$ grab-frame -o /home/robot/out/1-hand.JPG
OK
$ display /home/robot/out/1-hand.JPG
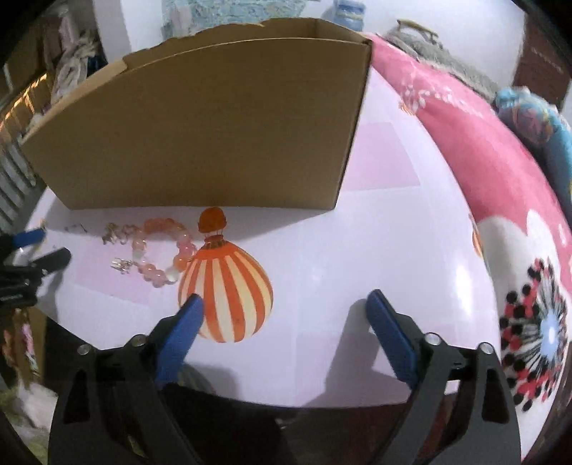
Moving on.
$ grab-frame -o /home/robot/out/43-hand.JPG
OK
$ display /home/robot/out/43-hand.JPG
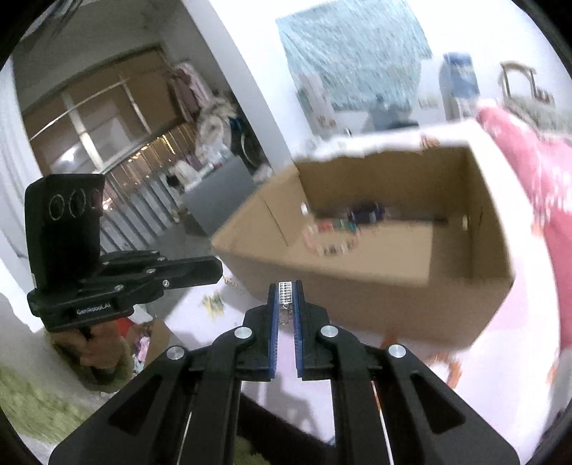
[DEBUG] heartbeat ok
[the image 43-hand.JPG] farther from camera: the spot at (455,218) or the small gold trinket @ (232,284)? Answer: small gold trinket @ (232,284)
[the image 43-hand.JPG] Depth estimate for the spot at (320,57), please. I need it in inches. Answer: 58.8
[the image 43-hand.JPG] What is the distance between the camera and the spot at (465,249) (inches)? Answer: 8.3
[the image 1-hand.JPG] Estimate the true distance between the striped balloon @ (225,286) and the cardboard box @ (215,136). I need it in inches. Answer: 3.4
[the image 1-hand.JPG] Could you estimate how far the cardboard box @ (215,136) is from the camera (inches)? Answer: 3.9
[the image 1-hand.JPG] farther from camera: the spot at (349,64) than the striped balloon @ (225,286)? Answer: no
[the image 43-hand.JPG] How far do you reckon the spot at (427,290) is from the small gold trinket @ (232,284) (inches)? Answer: 12.3
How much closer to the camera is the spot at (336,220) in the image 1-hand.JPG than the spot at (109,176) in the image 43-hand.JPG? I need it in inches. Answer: 65.0
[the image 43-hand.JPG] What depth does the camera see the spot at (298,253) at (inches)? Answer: 13.9
